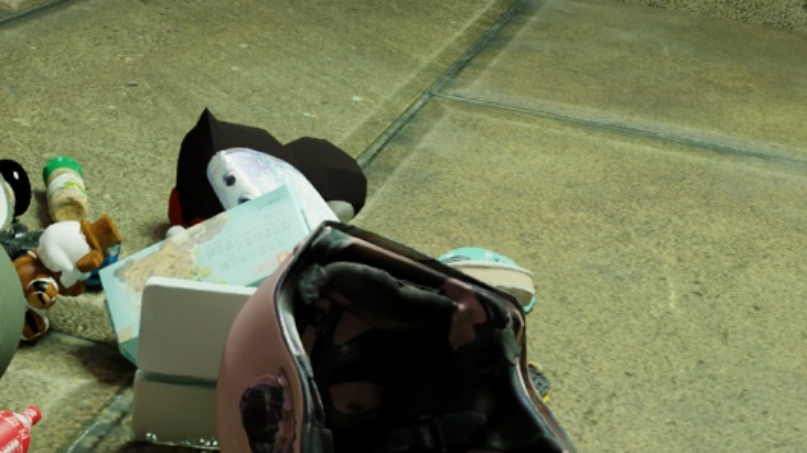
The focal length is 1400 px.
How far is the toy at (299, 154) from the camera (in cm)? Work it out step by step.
Opposite edges: (177, 162), (366, 200)
Real span ≈ 18.8 cm
Span in pixels = √((366 − 177)² + (200 − 162)²) = 193 px
Distance = focal length × real span ÷ span in pixels = 1400 × 18.8 ÷ 193 = 136.4 cm
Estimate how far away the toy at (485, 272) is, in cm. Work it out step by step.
Opposite edges: (445, 252), (534, 306)
Real span ≈ 9.9 cm
Span in pixels = √((534 − 445)² + (306 − 252)²) = 104 px
Distance = focal length × real span ÷ span in pixels = 1400 × 9.9 ÷ 104 = 133.3 cm
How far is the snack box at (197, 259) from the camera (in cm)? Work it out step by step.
Opposite edges: (110, 322), (309, 224)
Real span ≈ 17.4 cm
Span in pixels = √((309 − 110)² + (322 − 224)²) = 222 px
Distance = focal length × real span ÷ span in pixels = 1400 × 17.4 ÷ 222 = 109.7 cm
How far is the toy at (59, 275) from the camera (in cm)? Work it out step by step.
Opposite edges: (21, 331), (122, 242)
Real span ≈ 11.0 cm
Span in pixels = √((122 − 21)² + (331 − 242)²) = 135 px
Distance = focal length × real span ÷ span in pixels = 1400 × 11.0 ÷ 135 = 114.1 cm
